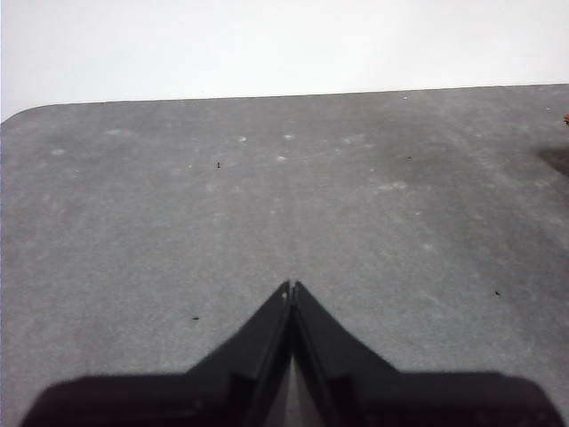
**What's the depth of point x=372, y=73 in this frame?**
~27.7 inches

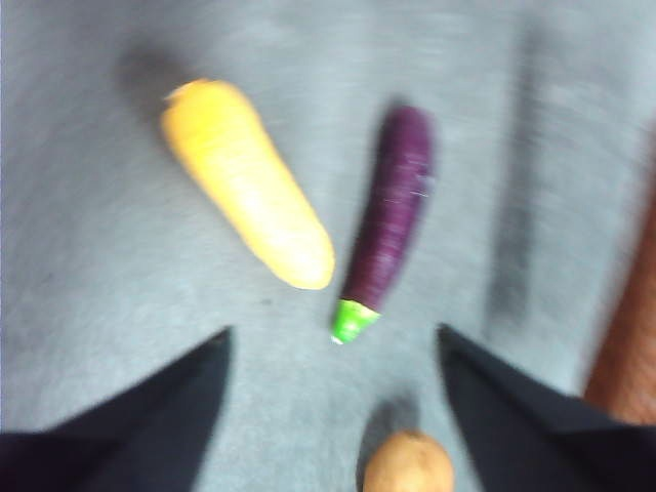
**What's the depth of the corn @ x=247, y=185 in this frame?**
~9.9 inches

